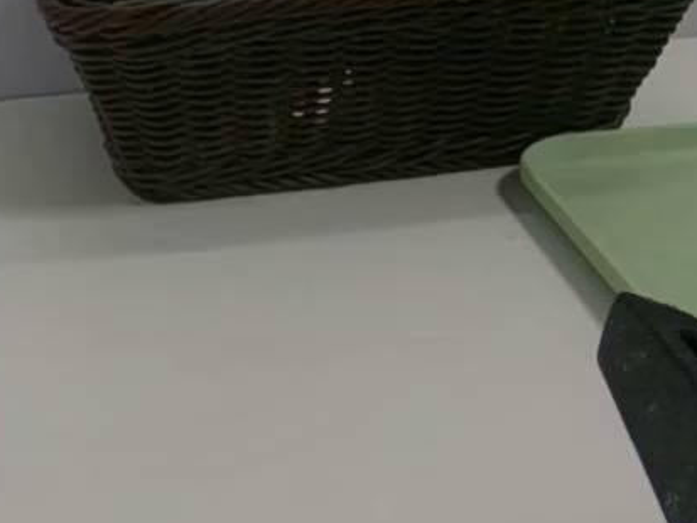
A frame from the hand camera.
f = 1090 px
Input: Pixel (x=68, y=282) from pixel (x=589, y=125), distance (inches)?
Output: ~9.8in
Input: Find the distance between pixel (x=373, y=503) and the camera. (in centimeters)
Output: 32.1cm or so.
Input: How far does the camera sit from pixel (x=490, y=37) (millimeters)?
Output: It's roughly 478mm from the lens.
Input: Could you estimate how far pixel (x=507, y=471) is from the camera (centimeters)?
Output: Depth: 33.8cm.
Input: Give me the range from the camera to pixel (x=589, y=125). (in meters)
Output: 0.533m or so.
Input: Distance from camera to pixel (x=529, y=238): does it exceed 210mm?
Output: Yes
